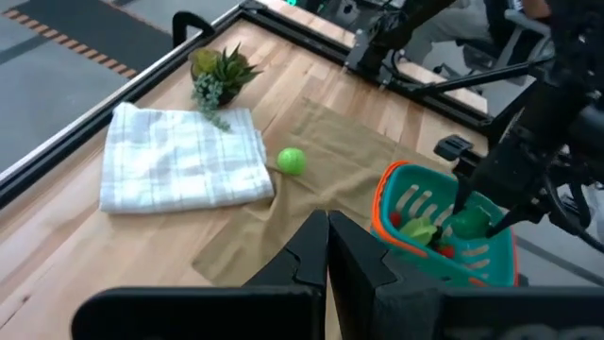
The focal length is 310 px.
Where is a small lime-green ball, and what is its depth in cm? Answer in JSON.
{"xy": [293, 157], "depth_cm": 53.9}
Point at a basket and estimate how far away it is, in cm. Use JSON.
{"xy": [416, 190], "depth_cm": 55.5}
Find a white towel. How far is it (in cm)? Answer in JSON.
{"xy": [181, 165], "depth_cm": 49.2}
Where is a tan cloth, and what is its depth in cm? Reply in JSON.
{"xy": [351, 154], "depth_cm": 63.4}
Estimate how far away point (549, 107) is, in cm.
31.6
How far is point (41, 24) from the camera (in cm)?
177.6
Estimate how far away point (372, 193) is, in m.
0.586
